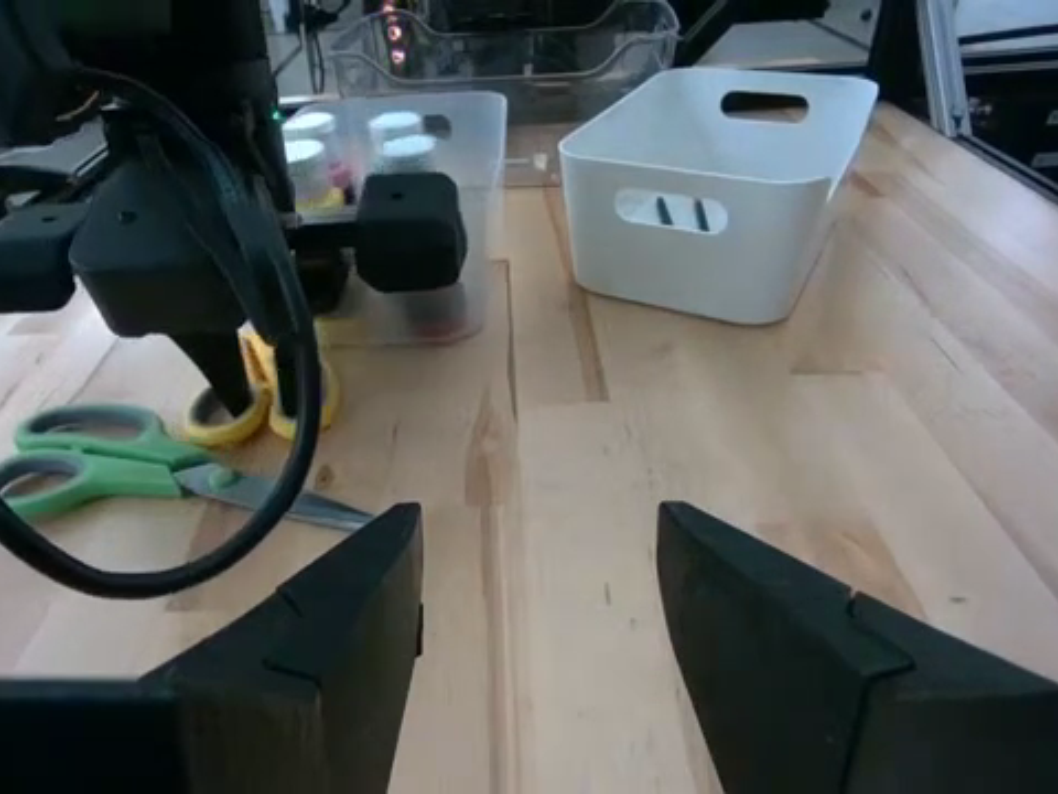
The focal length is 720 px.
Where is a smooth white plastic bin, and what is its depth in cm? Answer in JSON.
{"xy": [675, 173], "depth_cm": 33.9}
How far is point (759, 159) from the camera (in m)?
0.492
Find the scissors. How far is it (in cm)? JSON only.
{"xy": [142, 464], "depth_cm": 31.0}
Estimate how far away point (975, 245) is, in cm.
42.3
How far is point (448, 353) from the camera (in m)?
0.377
